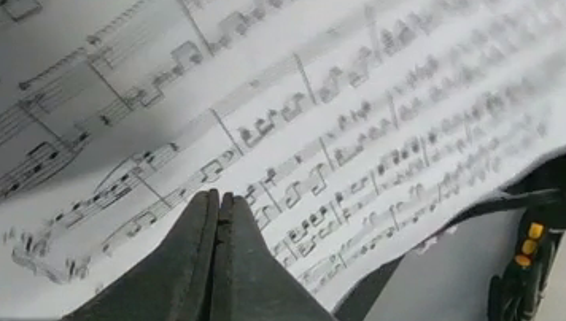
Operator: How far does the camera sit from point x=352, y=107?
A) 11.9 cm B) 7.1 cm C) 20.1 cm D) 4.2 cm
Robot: C
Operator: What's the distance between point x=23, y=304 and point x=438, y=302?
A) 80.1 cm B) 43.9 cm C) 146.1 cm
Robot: B
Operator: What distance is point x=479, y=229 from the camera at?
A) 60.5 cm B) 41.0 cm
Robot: A
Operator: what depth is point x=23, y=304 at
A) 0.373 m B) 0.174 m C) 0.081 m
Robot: B
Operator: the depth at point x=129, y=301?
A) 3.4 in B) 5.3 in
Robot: A
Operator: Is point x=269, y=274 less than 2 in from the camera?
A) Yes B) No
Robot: B
